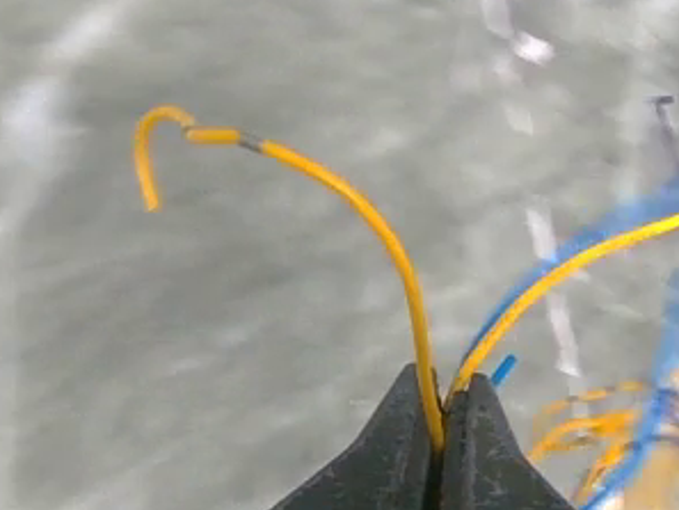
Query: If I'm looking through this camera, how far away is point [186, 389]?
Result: Roughly 9 in from the viewpoint.
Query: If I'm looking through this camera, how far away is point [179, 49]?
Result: Roughly 9 in from the viewpoint.
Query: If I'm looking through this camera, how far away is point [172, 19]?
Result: Roughly 9 in from the viewpoint.
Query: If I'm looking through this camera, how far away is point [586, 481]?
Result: Roughly 11 in from the viewpoint.
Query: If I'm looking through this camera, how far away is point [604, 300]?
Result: Roughly 10 in from the viewpoint.
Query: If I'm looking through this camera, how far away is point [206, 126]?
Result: Roughly 9 in from the viewpoint.
